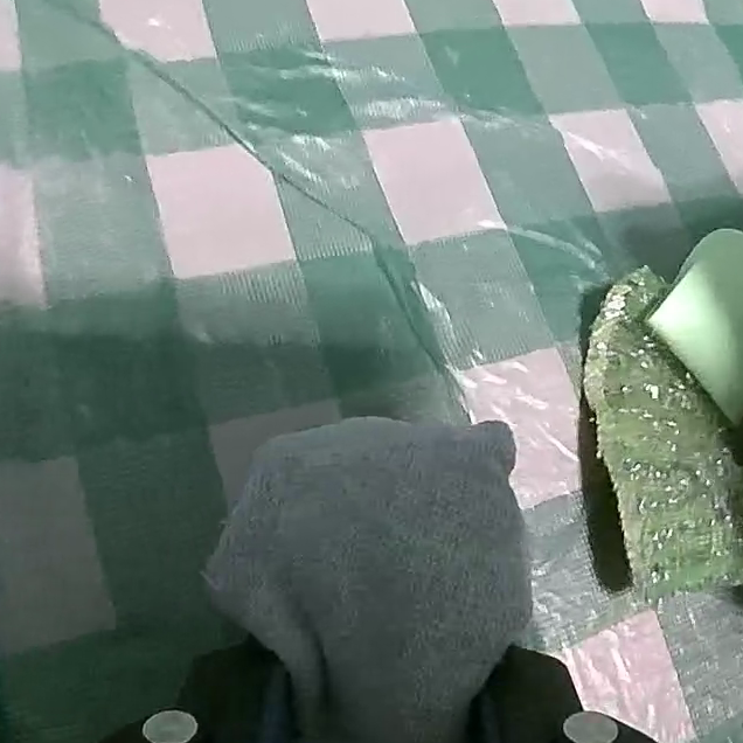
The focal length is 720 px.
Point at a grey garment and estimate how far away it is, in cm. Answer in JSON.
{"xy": [374, 540], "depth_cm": 9.0}
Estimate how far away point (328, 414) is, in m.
0.155
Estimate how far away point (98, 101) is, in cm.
16.0
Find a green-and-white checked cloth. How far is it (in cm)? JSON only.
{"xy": [173, 176], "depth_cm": 16.1}
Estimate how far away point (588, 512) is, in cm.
16.3
